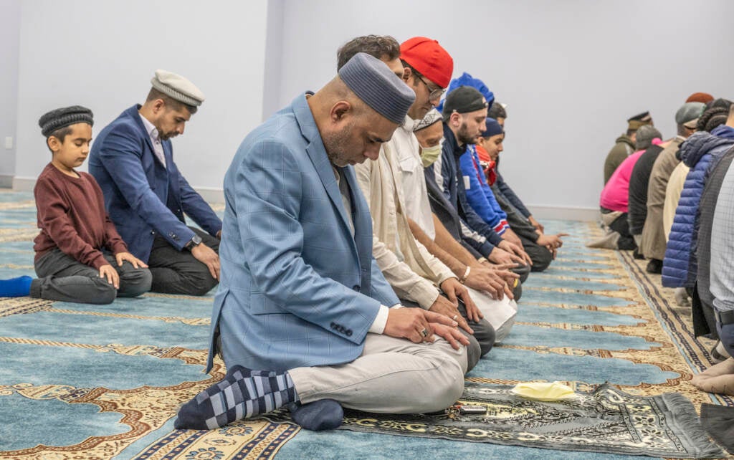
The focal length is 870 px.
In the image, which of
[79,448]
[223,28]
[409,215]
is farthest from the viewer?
[223,28]

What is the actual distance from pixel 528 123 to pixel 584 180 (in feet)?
3.41

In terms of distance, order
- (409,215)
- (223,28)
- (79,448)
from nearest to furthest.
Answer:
(79,448) < (409,215) < (223,28)

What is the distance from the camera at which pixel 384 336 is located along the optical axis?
2.19 metres

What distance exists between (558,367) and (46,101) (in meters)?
9.27

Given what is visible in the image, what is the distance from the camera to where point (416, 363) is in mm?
2121

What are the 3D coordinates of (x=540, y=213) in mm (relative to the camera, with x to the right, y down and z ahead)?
(2301, -213, 11508)

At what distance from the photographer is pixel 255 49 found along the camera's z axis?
10.7 meters

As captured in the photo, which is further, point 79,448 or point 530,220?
point 530,220

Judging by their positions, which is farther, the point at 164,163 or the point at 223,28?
the point at 223,28

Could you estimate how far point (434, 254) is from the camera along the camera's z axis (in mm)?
3230

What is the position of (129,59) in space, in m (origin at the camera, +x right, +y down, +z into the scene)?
(-2.92, -2.10, 10.67)

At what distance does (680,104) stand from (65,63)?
7.69 metres

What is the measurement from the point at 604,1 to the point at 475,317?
9.20 metres

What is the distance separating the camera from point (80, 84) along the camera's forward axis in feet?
35.4

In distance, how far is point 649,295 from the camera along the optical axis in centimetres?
522

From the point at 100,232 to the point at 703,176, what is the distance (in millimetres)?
2912

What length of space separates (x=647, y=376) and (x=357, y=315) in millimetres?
1369

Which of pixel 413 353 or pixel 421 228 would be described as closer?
pixel 413 353

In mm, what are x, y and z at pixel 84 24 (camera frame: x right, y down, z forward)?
(-3467, -2533, 10688)

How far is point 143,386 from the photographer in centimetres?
245

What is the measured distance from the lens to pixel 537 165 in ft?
37.6

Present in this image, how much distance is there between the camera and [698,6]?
11.0 metres
